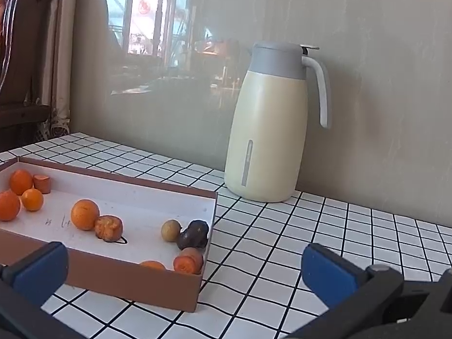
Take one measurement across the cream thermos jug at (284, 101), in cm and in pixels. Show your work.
Physical size: about 27.3 cm
Edges: (263, 201), (297, 45)
Size in the image = sqrt((297 - 263)^2 + (201 - 45)^2) = 160 px
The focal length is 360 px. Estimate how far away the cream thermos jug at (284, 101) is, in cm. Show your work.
Depth = focal length * physical size / size in the image = 360 * 27.3 / 160 = 61.4 cm
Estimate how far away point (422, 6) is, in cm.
53.6
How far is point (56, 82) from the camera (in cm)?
90.7
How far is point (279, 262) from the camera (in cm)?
44.6
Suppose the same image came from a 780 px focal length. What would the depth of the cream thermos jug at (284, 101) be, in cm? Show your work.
Depth = focal length * physical size / size in the image = 780 * 27.3 / 160 = 133.1 cm
